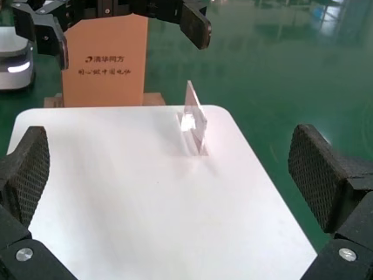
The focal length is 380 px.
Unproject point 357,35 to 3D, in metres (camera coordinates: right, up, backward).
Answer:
(1.416, 0.876, -3.270)

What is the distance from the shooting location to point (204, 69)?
264.4 centimetres

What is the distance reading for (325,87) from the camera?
2531 mm

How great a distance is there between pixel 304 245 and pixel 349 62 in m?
2.503

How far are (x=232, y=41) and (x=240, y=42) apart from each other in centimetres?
6.3

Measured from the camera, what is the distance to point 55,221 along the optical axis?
0.667 m

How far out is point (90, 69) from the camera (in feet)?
5.219

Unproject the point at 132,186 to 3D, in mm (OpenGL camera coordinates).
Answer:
(-108, -91, -753)

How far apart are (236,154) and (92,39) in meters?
0.937

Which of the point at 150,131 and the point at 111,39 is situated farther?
the point at 111,39

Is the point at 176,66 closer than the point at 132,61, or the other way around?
the point at 132,61

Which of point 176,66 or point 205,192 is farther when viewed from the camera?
point 176,66

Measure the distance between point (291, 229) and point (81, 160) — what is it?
43.8 cm

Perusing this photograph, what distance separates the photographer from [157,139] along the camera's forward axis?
0.878 m

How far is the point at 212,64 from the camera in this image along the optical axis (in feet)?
8.854

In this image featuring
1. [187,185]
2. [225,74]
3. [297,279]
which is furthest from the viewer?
[225,74]

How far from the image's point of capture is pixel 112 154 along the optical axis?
0.827 metres

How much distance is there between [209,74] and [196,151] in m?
1.801

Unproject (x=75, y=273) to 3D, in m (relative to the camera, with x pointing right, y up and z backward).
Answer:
(-0.175, -0.208, -0.590)

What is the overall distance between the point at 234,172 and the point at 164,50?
87.00 inches

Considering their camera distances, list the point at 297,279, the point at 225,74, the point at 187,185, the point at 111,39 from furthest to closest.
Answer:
1. the point at 225,74
2. the point at 111,39
3. the point at 187,185
4. the point at 297,279

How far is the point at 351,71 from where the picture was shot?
271.9 centimetres

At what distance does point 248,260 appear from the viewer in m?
0.638
